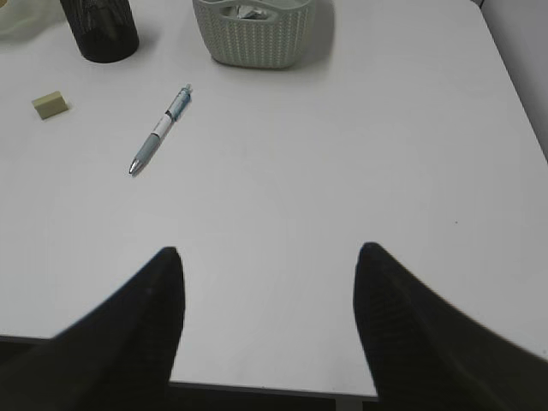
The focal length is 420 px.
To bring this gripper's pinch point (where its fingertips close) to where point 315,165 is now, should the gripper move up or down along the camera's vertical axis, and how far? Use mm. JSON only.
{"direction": "up", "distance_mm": 51}

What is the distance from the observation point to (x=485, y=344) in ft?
0.236

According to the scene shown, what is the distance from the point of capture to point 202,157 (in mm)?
447

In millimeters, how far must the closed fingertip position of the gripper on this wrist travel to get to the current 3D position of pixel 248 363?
226

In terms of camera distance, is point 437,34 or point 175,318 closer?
point 175,318

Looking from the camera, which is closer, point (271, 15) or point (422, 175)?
point (422, 175)

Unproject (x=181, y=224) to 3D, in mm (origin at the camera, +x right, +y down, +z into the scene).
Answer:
(-89, 33, 395)

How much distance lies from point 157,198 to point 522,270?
1.118ft

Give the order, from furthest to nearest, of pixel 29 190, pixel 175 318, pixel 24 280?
pixel 29 190 → pixel 24 280 → pixel 175 318

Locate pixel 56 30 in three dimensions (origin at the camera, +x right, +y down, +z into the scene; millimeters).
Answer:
(-304, -221, 589)

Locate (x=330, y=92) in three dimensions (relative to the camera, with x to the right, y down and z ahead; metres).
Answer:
(0.067, -0.118, 0.514)

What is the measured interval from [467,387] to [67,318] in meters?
0.349

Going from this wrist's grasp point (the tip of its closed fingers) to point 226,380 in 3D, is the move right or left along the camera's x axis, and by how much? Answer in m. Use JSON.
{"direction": "left", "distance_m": 0.035}

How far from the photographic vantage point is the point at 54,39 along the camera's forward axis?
1.886ft

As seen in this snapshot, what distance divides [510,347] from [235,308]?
0.960ft

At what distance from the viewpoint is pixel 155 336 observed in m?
0.094

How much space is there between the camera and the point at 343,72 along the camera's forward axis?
538 mm

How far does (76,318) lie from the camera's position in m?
0.340

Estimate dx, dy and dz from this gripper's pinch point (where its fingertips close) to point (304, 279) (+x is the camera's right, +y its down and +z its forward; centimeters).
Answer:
(2.6, 5.2, 24.0)

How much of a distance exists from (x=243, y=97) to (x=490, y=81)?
30.6 cm

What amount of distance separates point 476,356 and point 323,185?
1.177ft

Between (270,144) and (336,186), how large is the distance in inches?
3.50

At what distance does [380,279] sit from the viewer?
0.098 metres

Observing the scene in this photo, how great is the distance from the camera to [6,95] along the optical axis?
505 millimetres

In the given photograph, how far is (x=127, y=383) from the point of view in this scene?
7.7 centimetres

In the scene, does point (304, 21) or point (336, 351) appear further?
point (304, 21)

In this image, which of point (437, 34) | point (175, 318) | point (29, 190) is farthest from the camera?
point (437, 34)
